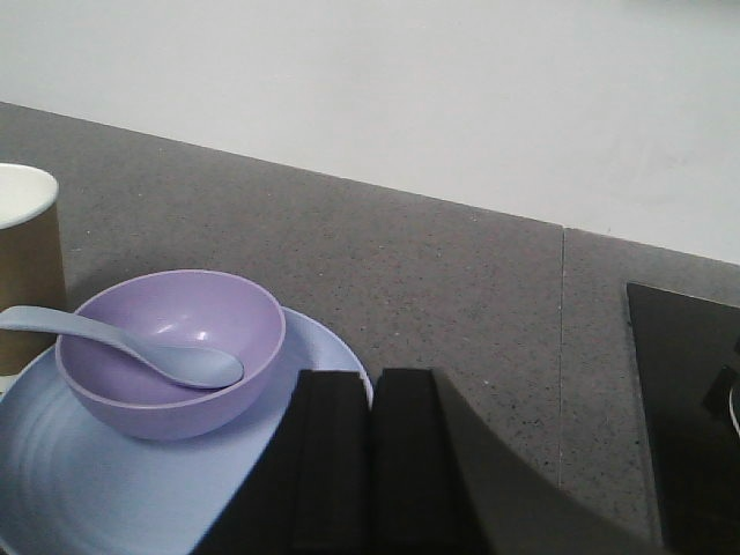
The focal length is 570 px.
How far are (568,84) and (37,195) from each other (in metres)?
0.489

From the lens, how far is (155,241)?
21.93 inches

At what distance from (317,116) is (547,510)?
65.7 cm

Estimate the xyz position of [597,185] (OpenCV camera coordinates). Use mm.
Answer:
(248, -81, 630)

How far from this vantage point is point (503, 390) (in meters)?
0.427

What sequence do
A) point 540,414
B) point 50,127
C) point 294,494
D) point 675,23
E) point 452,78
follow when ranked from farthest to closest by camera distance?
point 50,127
point 452,78
point 675,23
point 540,414
point 294,494

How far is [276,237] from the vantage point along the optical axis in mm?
581

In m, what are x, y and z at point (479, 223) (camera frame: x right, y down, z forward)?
(0.124, -0.040, 0.647)

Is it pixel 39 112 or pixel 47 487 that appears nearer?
pixel 47 487

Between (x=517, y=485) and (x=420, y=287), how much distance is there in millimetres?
454

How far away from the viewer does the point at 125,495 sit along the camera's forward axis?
0.320 metres

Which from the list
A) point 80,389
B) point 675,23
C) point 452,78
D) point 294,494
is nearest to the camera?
point 294,494

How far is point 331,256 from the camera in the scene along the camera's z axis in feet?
1.839

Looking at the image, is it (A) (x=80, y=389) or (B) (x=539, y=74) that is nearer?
(A) (x=80, y=389)

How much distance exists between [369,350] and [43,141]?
53.4 cm

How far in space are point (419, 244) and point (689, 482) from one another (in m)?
0.315

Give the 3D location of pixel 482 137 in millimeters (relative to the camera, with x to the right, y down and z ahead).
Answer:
(126, -137, 642)

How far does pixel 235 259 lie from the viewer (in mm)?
540

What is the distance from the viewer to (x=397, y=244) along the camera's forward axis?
1.940 ft

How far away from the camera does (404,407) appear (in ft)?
0.335

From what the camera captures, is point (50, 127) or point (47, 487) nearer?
point (47, 487)

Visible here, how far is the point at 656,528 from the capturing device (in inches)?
13.55

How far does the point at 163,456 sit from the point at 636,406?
0.331 metres
